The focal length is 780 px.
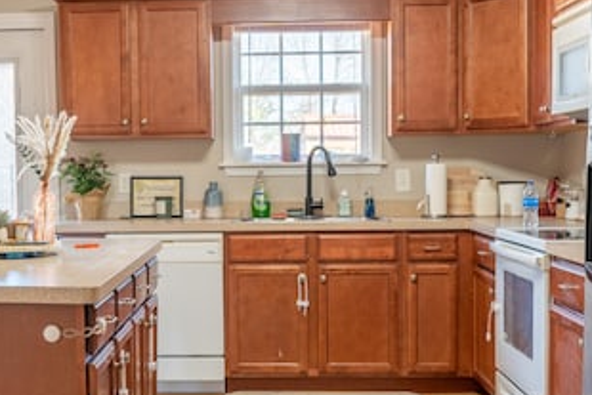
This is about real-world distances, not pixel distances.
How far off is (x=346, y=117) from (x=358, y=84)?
0.20 m

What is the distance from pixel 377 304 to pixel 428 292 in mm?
267

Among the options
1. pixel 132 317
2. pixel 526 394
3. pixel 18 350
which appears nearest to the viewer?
pixel 18 350

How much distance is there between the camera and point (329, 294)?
4.04 m

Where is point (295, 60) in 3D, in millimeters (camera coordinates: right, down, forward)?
(-12, -806, 4650)

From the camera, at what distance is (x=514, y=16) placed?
415 centimetres

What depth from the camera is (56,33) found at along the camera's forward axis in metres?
4.44

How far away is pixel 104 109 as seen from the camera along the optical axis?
421cm

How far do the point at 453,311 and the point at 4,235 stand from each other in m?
2.41

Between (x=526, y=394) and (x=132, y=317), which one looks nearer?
(x=132, y=317)

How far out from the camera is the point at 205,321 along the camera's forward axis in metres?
4.00

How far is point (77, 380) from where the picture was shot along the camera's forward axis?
179cm

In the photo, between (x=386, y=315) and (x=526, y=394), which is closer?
(x=526, y=394)

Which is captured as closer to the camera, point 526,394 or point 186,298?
point 526,394

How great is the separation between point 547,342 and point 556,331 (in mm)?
91

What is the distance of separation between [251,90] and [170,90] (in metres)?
0.58

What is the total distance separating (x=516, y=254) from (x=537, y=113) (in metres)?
1.14

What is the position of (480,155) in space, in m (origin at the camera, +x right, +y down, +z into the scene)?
(1.05, -0.24, 4.61)

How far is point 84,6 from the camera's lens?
4.19 m

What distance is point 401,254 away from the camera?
4054mm

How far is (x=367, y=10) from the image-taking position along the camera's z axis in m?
4.42

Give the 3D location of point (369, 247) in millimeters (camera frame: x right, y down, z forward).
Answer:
(370, 255, 4045)

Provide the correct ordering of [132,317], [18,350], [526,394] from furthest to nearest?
[526,394], [132,317], [18,350]
